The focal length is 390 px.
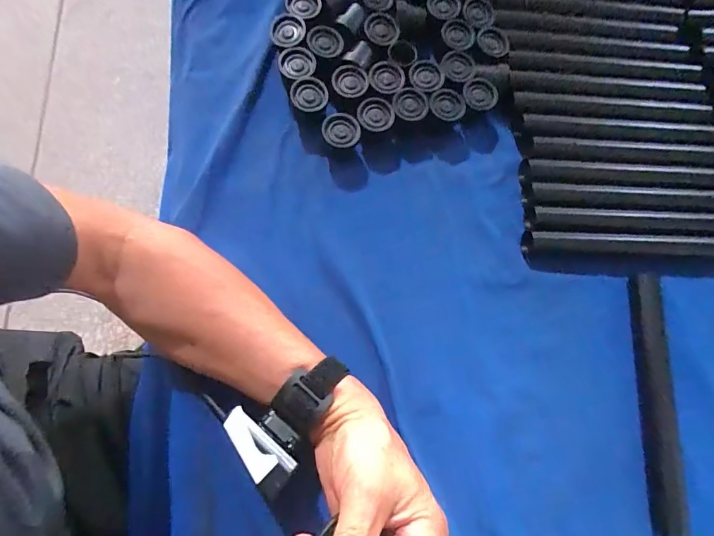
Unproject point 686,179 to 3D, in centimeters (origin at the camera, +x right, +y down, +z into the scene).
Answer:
(35.0, -9.4, 41.8)

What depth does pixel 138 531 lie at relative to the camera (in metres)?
0.35

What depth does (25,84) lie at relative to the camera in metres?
1.08

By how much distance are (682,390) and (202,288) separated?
0.46 meters

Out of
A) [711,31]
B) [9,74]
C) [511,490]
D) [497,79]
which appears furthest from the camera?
[9,74]

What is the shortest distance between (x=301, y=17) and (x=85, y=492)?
1.613ft

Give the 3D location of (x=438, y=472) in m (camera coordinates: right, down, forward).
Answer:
(0.073, 0.183, 0.352)

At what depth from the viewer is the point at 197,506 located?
0.31 m

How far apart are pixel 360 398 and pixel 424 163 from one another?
0.796 feet

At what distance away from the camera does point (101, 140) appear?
1.20 meters

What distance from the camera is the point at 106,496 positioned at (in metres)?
0.36

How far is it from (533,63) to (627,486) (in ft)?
1.38

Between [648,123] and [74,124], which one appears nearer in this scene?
[648,123]

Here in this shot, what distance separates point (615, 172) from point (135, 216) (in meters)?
0.45

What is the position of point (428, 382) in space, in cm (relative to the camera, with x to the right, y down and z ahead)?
(6.7, 10.7, 36.9)

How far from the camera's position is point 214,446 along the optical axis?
1.032 feet

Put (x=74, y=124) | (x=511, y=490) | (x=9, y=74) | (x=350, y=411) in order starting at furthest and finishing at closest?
(x=74, y=124), (x=9, y=74), (x=511, y=490), (x=350, y=411)

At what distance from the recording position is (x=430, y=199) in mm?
398

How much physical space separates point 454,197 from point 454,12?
7.81 inches

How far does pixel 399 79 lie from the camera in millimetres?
393

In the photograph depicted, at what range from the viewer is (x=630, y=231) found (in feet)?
1.30

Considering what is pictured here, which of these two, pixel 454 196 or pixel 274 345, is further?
pixel 454 196
